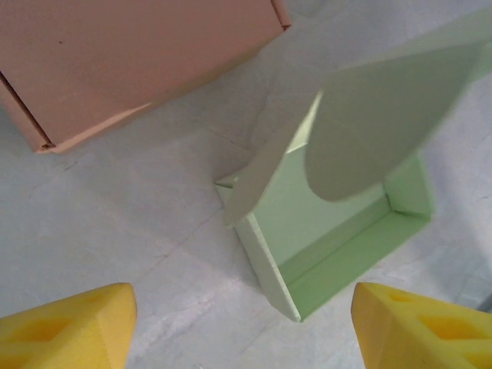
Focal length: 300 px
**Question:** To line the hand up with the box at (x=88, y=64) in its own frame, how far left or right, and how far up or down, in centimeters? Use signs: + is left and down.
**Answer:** (7.1, -6.2)

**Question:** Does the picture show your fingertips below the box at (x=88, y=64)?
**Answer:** yes

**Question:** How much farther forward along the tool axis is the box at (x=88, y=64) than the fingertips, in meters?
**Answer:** 0.080

